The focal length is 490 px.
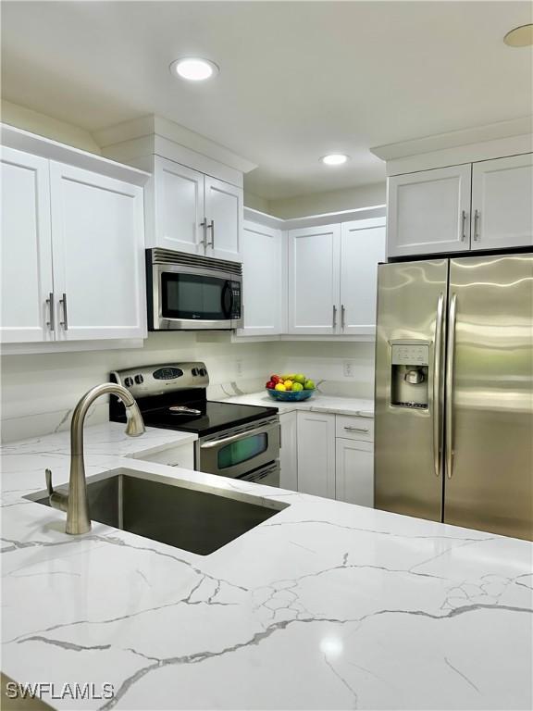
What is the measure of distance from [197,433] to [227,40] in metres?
1.61

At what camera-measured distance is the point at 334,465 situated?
10.5 feet

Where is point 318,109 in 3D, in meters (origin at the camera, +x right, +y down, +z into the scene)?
(0.25, -1.16, 2.30)

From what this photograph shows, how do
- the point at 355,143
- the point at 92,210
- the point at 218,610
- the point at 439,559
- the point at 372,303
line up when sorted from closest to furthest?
the point at 218,610 < the point at 439,559 < the point at 92,210 < the point at 355,143 < the point at 372,303

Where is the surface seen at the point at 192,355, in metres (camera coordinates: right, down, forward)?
(-0.49, 0.00, 3.27)

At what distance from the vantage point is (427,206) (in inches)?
108

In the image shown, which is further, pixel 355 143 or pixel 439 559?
pixel 355 143

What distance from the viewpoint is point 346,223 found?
3389mm

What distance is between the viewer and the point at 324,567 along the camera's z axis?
3.26 ft

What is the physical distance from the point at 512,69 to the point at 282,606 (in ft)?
6.99

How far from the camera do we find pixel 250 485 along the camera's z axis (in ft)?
4.95

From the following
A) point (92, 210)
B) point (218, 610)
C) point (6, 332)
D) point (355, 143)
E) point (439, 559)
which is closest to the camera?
point (218, 610)

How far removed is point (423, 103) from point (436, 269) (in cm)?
77

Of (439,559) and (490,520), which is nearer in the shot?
(439,559)

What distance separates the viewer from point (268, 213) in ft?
13.2

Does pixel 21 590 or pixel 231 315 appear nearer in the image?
pixel 21 590

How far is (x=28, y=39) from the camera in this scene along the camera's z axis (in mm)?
1727

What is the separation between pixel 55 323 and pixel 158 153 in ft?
3.39

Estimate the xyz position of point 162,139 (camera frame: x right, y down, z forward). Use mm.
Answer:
(-525, -1090, 2453)

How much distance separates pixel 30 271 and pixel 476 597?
1844 mm

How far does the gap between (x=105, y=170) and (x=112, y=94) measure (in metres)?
0.32

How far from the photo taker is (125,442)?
2.11 m

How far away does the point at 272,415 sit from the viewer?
2934mm
